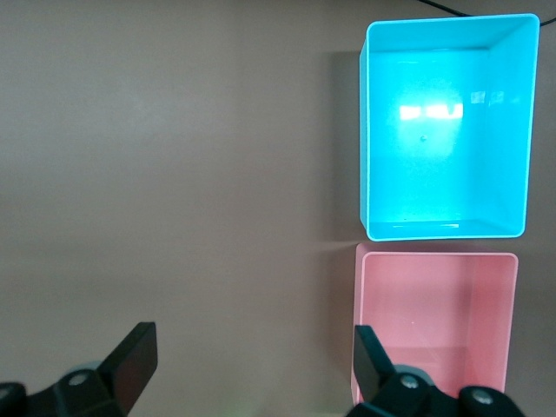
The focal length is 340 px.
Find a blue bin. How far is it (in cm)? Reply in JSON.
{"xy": [446, 130], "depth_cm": 59.1}
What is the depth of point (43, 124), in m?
0.616
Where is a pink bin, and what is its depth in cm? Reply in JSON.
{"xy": [433, 322], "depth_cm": 63.9}
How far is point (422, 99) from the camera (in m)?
0.586
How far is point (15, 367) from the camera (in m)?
0.684
